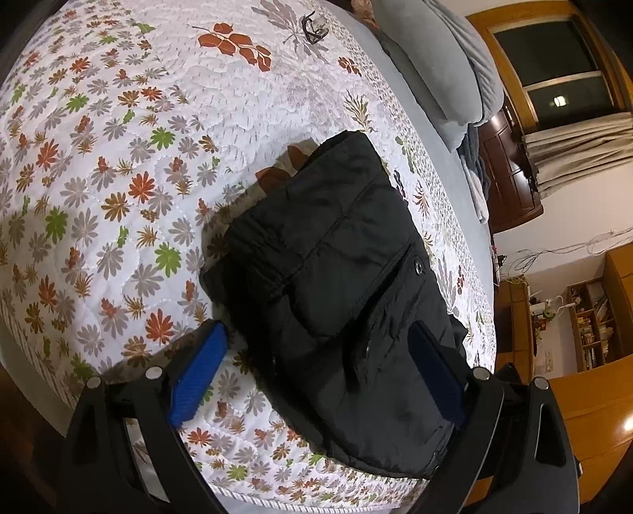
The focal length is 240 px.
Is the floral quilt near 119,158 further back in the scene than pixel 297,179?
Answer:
No.
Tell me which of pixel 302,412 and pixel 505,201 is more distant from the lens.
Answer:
pixel 505,201
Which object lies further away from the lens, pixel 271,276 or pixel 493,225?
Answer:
pixel 493,225
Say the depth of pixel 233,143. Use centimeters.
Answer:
13.7
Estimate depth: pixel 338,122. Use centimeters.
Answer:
26.0
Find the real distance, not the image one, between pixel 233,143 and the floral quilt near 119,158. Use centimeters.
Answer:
7.5
